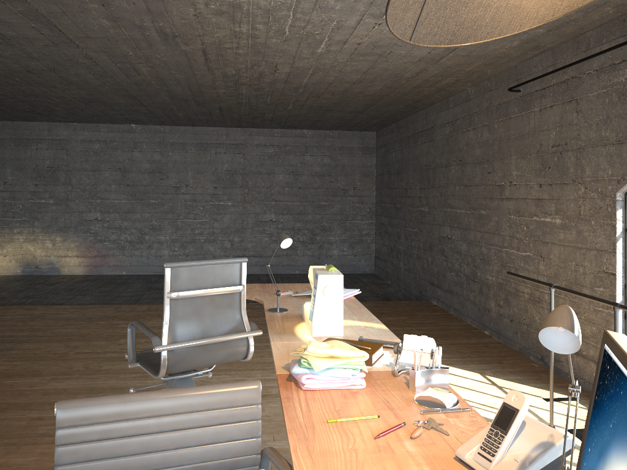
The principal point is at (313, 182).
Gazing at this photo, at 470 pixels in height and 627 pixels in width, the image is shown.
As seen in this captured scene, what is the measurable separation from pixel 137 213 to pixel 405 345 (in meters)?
8.27

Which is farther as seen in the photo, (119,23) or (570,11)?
(119,23)

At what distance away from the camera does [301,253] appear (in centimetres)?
973

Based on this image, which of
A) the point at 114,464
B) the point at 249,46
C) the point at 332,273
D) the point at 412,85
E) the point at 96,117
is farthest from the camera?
the point at 96,117

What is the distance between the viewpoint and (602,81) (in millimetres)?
3654

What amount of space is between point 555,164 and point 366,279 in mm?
5312

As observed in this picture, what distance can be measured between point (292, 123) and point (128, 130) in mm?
2908

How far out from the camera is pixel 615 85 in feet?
11.5

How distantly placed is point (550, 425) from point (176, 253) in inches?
290

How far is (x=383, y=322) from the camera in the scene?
18.8 ft

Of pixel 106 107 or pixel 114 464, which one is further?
pixel 106 107

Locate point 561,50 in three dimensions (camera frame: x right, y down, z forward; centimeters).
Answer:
(190, -101, 413)

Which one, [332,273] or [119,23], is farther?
[119,23]

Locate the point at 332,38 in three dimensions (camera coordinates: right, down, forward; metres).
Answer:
(0.14, -1.08, 4.06)

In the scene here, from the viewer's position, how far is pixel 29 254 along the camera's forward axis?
30.0ft

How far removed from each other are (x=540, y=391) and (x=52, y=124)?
851cm

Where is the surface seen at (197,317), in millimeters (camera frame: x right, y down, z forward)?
(-567, 659, 2640)

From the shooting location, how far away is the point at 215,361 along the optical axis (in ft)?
8.74

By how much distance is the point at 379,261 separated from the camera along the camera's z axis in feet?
31.2

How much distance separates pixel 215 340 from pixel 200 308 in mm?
171

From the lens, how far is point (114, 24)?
3779 mm

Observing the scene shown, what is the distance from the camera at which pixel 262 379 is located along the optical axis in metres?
3.90

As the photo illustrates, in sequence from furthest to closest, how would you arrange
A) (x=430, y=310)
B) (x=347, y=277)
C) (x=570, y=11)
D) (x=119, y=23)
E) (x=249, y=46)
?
1. (x=347, y=277)
2. (x=430, y=310)
3. (x=249, y=46)
4. (x=119, y=23)
5. (x=570, y=11)
